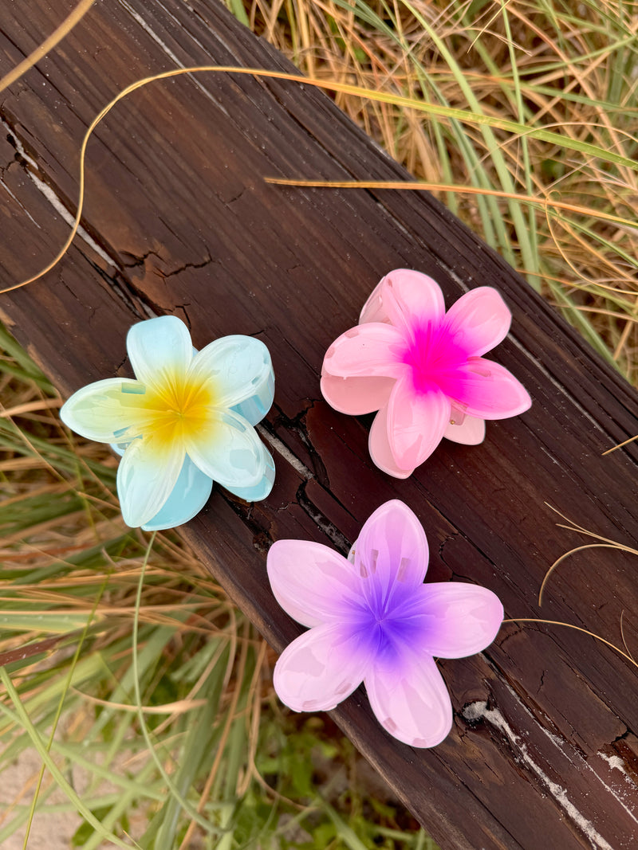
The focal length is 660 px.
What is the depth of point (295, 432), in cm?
23.4
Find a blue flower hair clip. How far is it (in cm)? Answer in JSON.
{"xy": [181, 422], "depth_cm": 20.7}
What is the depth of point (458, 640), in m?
0.21
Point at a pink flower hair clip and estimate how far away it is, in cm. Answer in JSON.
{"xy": [378, 625], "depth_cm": 20.9}
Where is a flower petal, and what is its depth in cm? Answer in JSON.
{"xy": [391, 554], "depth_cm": 21.1}
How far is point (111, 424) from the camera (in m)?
0.20
